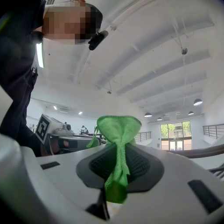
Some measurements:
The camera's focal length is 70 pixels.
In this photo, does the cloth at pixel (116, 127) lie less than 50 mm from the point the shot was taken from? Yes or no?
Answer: no
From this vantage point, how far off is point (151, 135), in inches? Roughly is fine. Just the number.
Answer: 219
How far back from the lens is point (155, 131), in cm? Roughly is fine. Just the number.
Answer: 534
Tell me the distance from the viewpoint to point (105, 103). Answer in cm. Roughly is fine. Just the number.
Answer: 370
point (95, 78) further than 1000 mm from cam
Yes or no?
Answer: yes
